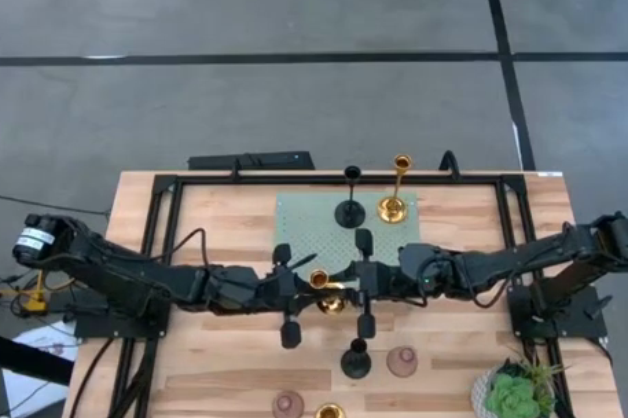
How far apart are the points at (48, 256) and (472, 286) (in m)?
0.671
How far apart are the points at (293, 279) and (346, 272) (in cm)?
9.7
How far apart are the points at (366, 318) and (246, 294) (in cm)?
20.6
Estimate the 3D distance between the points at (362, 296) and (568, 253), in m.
0.330
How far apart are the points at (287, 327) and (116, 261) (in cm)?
29.7
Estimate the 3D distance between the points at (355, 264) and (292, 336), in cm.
16.3
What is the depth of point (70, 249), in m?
0.674
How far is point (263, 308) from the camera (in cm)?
75.6
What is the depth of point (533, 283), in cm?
92.2
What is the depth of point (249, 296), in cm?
74.6
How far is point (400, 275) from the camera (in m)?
0.741
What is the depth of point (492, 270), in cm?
71.0
